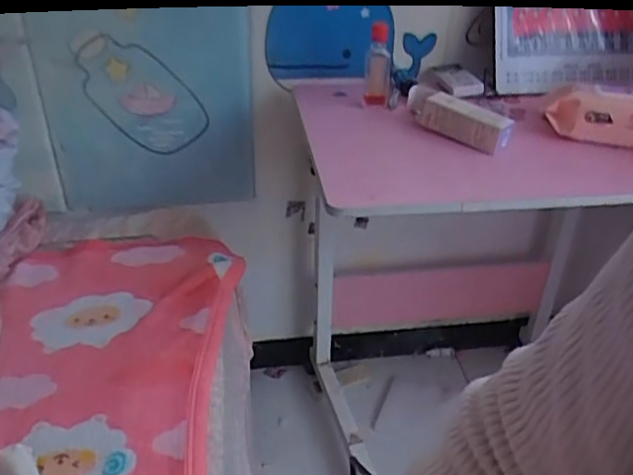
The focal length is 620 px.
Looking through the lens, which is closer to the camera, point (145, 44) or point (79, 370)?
point (79, 370)

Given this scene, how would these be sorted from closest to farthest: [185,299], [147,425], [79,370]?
1. [147,425]
2. [79,370]
3. [185,299]

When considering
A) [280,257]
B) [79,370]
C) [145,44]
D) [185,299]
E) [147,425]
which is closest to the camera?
[147,425]

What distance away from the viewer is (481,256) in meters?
1.257

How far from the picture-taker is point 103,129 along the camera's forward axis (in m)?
0.999

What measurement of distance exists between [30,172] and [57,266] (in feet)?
0.623

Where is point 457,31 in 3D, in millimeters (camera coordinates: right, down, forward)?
(258, -376, 1120)

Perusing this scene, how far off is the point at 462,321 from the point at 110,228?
30.50 inches

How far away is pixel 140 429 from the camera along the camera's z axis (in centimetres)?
66.4

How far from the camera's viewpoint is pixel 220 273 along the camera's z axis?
903 mm

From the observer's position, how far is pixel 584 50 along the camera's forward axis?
3.442 ft

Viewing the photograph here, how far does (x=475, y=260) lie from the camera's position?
1.257 metres

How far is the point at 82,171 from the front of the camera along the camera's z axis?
1042 mm

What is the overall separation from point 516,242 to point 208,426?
81.7 centimetres

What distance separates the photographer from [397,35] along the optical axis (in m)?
1.054

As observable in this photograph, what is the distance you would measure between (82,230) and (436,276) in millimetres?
676

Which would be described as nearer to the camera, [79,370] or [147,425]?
[147,425]

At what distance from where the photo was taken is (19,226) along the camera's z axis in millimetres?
984

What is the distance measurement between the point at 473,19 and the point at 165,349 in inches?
32.34

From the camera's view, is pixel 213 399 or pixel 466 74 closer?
pixel 213 399

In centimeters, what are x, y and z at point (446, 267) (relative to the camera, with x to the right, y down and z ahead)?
(26.3, 6.1, 124.2)

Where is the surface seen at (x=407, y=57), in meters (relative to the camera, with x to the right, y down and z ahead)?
(0.164, -0.324, 1.107)

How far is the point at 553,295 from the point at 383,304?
14.74 inches
